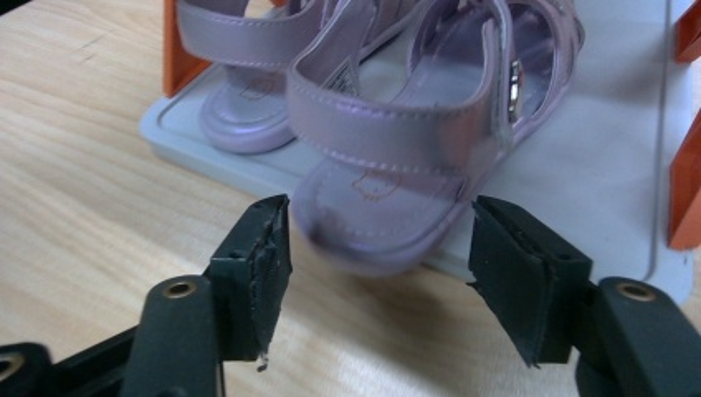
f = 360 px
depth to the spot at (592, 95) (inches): 6
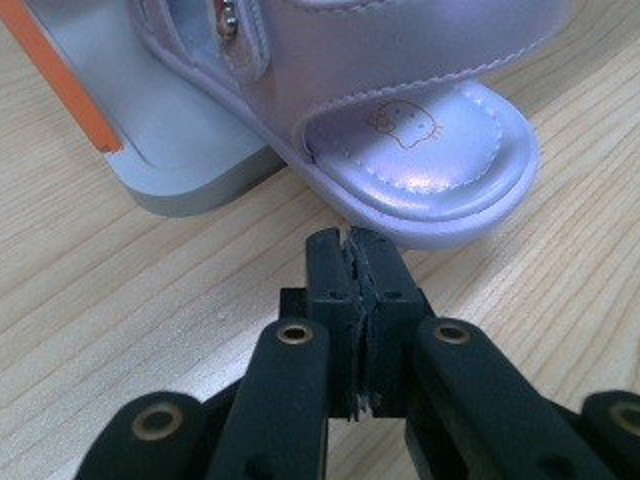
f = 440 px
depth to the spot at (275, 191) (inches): 5
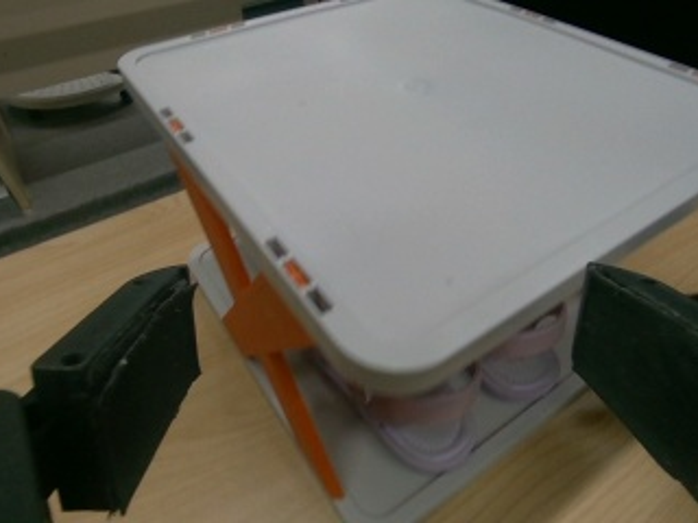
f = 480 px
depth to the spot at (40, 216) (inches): 52
